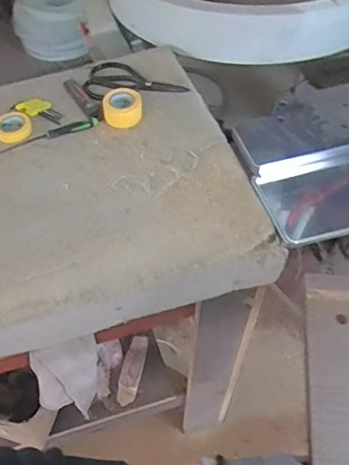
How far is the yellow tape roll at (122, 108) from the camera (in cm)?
85.4
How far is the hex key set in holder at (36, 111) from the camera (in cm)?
89.6
